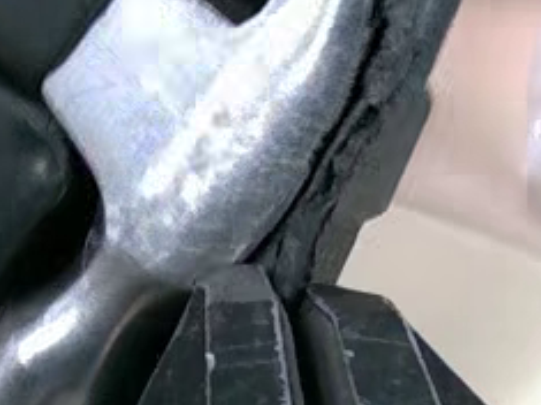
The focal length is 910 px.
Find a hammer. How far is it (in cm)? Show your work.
Location: (199, 113)
Edges: (101, 15), (310, 171)
Size in the image = sqrt((310 - 101)**2 + (171 - 15)**2) = 261 px
Real size ~ 3.4 cm
Distance = focal length * real size / size in the image = 910 * 3.4 / 261 = 11.9 cm
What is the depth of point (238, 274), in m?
0.115
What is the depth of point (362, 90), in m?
0.113
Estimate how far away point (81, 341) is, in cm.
13.5
